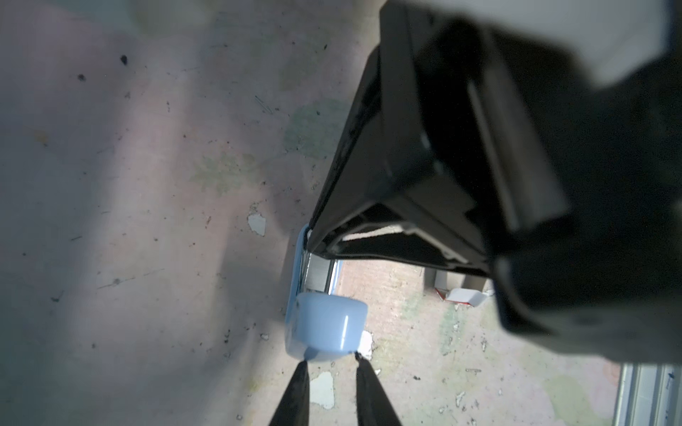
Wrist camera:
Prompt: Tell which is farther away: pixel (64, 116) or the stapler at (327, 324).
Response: Pixel (64, 116)

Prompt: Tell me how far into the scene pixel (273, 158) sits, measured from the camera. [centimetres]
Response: Approx. 13.8 cm

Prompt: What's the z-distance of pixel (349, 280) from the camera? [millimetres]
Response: Approx. 148 mm

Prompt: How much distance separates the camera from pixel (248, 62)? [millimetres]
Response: Approx. 135 mm

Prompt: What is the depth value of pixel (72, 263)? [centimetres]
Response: Approx. 11.9 cm

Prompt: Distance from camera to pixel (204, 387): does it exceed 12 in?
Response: No

